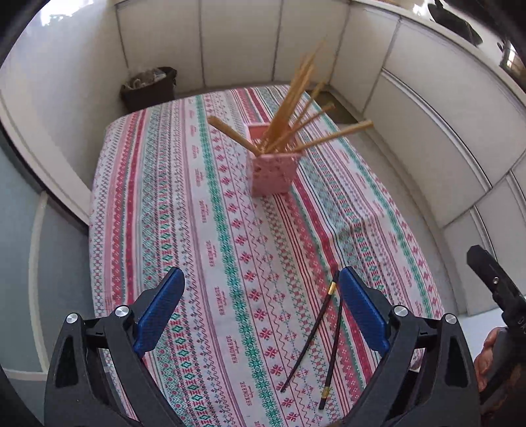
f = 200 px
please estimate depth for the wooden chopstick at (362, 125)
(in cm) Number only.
17.9
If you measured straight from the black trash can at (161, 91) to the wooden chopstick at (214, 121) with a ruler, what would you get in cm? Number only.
80.0
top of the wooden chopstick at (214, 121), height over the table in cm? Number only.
18.6
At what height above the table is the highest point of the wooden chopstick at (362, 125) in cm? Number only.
18.3
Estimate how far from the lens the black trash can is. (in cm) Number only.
67.5
